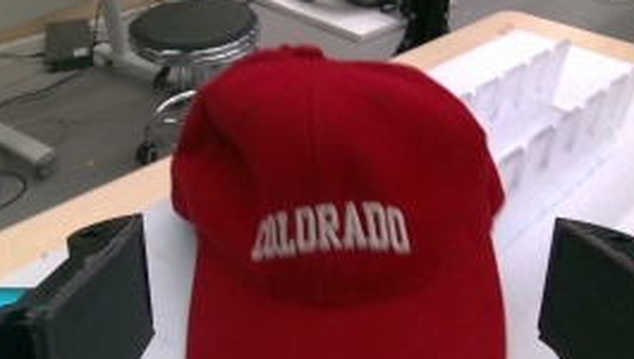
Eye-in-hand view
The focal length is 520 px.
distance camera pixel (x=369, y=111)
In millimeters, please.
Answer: 243 mm
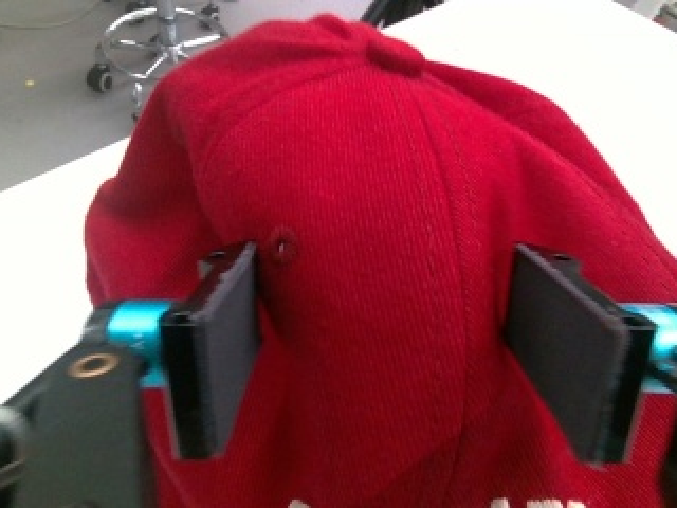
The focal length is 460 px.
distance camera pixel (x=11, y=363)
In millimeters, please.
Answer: 176 mm
